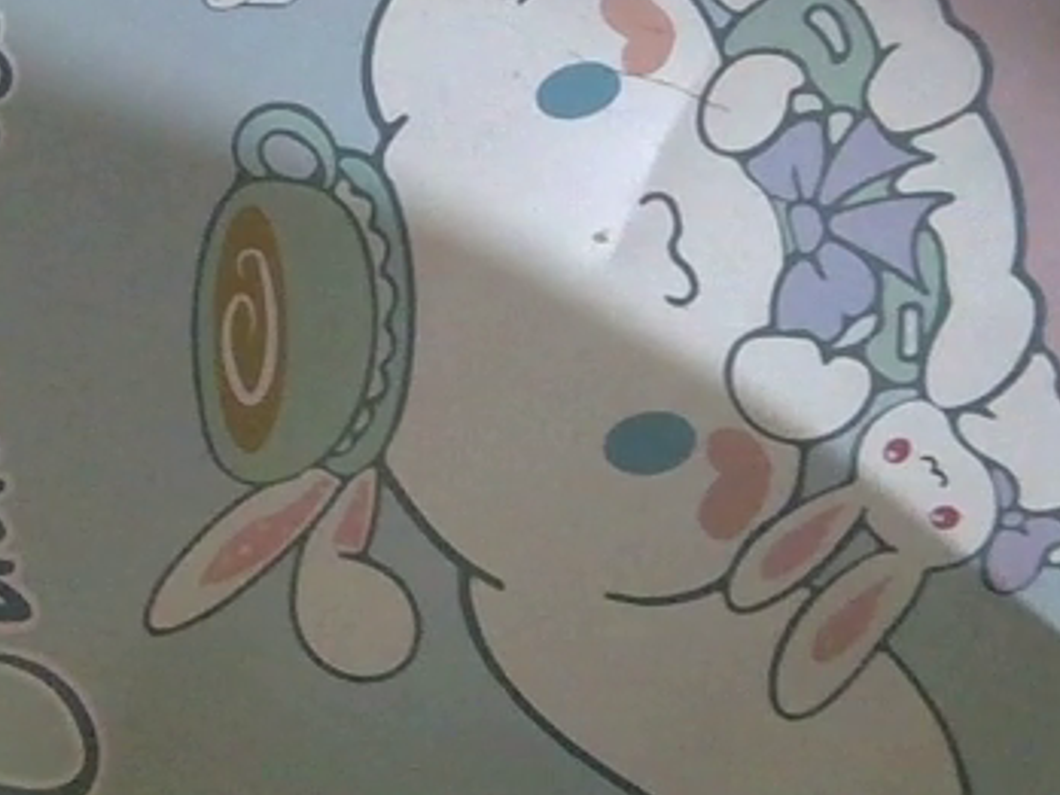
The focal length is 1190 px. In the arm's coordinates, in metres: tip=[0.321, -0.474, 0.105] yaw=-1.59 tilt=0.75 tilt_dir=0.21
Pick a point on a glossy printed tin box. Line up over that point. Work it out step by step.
Glossy printed tin box: pixel (537, 461)
Going straight down, the gripper lands at: (587, 667)
Gap right in the image ≈ -0.004 m
Gap up in the image ≈ 0.020 m
Image right, in the arm's axes = (cos(yaw), sin(yaw)) = (cos(-1.59), sin(-1.59)) = (-0.019, -1.000)
Image up, in the arm's axes = (-sin(yaw), cos(yaw)) = (1.000, -0.019)
Move = gap right * image right + gap up * image up = -0.004 * (-0.019, -1.000) + 0.020 * (1.000, -0.019) = (0.020, 0.004) m
New position = tip + move = (0.321, -0.474) + (0.020, 0.004) = (0.341, -0.470) m
Distance to move = sqrt(0.020^2 + 0.004^2) = 0.02040 m
Lined up before the move (within 0.02 m)? 0.02040 >= 0.02, so no
